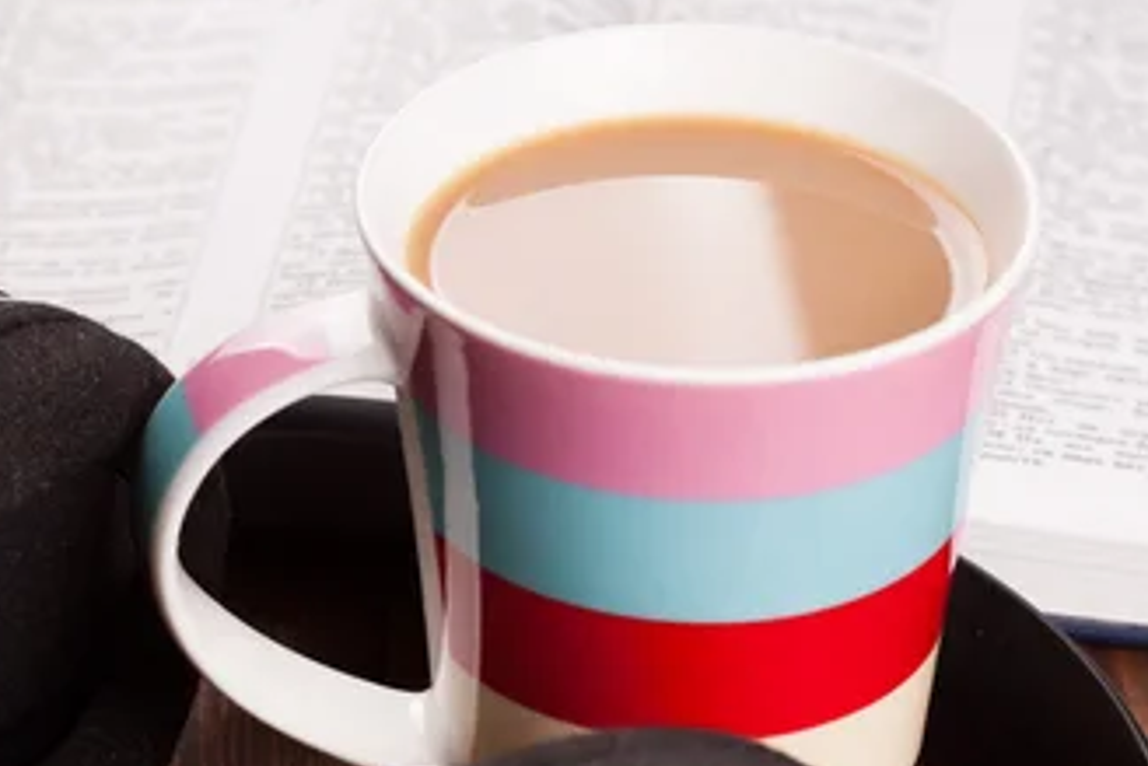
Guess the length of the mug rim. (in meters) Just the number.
0.092

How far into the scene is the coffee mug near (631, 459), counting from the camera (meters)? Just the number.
0.553

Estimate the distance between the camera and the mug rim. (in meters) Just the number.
0.543

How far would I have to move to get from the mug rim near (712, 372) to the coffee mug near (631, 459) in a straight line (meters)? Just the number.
0.019

